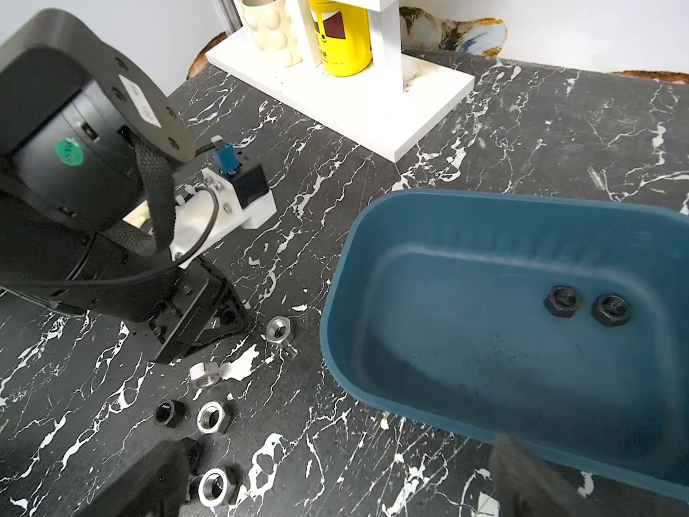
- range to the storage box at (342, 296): 10 in
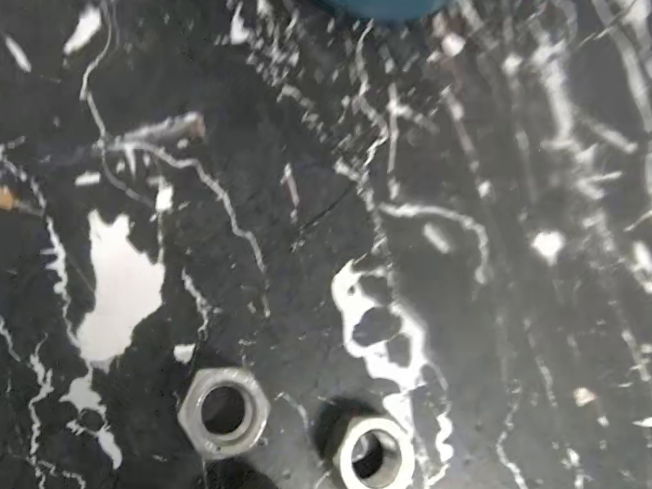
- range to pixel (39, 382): 6 in
